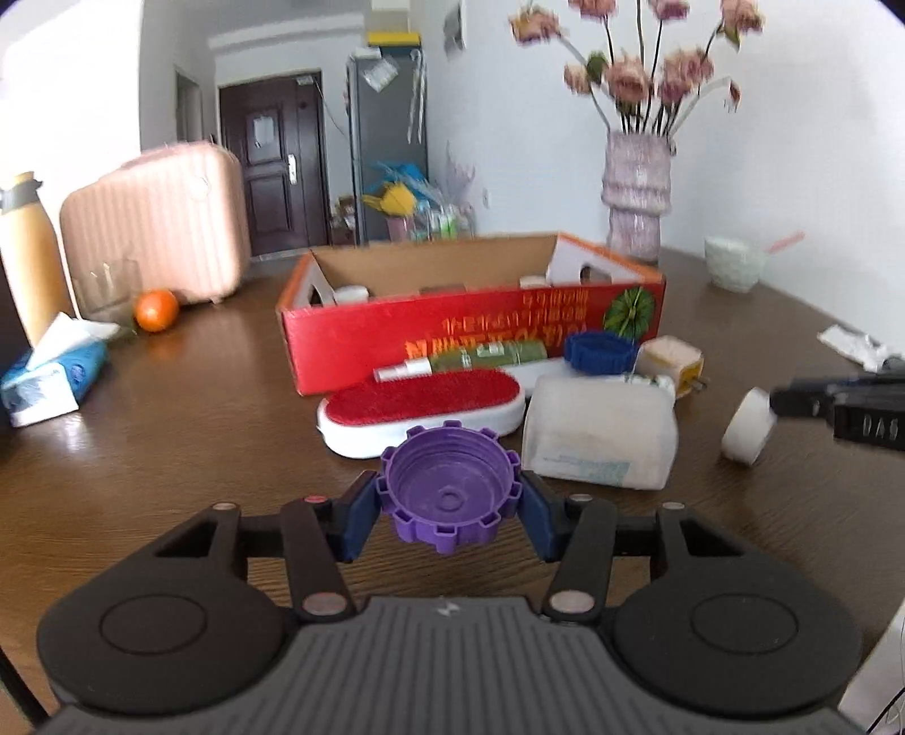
> Under the convention that brightness falls off with distance from the lens in a depth image, which object shows up more brightly, the purple cap at pixel (x=449, y=490) or the green spray bottle at pixel (x=468, y=360)?
The purple cap
> If I tell someone to run a cable straight from the camera to one object, which needs less cable, the green spray bottle at pixel (x=468, y=360) or the purple cap at pixel (x=449, y=490)?
The purple cap
> Going from the top of the image toward the bottom, which do you get to later: the green spray bottle at pixel (x=468, y=360) or the purple cap at pixel (x=449, y=490)?
The purple cap
